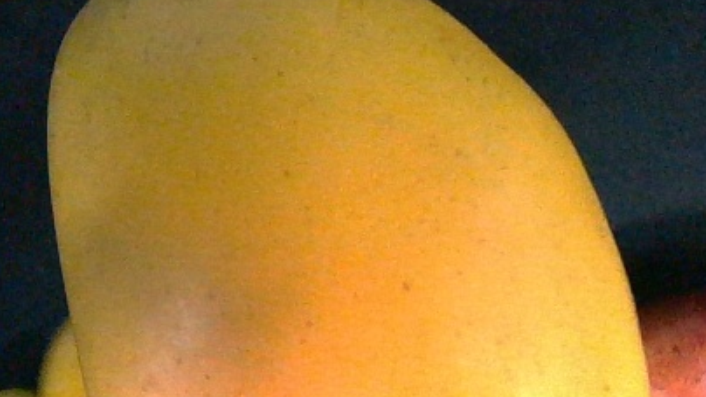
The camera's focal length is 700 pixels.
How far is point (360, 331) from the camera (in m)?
0.062
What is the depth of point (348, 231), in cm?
6.3
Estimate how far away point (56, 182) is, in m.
0.075
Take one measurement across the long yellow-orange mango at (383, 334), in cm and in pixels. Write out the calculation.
Real size ≈ 5.7 cm
Edges: (87, 390), (628, 289)
Apparent size = √((628 − 87)² + (390 − 289)²) = 550 px
